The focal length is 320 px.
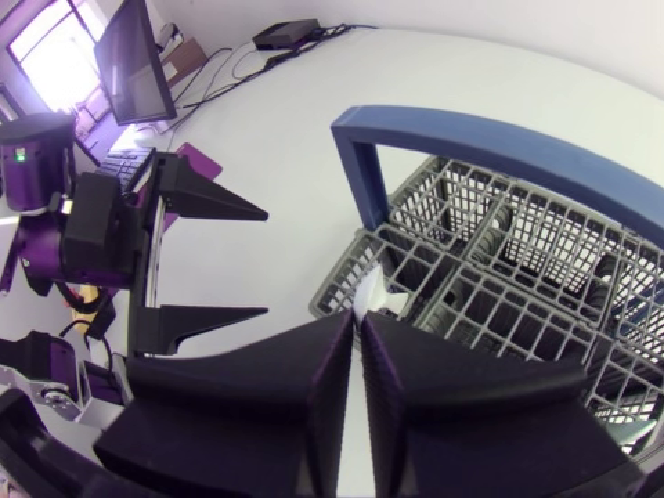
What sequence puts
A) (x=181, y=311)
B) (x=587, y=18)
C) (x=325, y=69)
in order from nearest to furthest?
(x=181, y=311) < (x=587, y=18) < (x=325, y=69)

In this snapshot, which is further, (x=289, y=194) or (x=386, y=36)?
(x=386, y=36)

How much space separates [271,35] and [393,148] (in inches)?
27.85

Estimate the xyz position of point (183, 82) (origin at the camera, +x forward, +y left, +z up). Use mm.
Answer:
(1092, 648, 689)

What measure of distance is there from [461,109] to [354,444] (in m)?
0.450

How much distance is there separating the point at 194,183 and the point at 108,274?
0.092 meters

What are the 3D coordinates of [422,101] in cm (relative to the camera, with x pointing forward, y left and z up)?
(44.7, -14.1, 23.5)

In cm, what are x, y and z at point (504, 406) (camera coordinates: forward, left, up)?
(4.2, -2.8, -2.7)

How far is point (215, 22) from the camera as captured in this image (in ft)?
4.006

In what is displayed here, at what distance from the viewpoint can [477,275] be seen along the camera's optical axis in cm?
16.8

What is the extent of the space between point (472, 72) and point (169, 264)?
606 mm

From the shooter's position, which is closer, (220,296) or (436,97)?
(220,296)

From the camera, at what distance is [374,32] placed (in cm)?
67.8

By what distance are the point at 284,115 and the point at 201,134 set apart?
24.7cm

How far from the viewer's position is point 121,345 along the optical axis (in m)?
0.411

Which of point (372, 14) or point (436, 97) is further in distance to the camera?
point (372, 14)

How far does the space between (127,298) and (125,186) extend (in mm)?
358

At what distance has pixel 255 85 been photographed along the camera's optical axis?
72.3 cm

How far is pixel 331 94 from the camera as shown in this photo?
1.805ft

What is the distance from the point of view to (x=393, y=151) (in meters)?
0.405

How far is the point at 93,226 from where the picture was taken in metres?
0.130

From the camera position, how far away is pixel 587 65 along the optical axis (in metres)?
0.369

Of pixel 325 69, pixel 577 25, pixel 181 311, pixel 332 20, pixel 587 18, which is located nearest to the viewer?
pixel 181 311
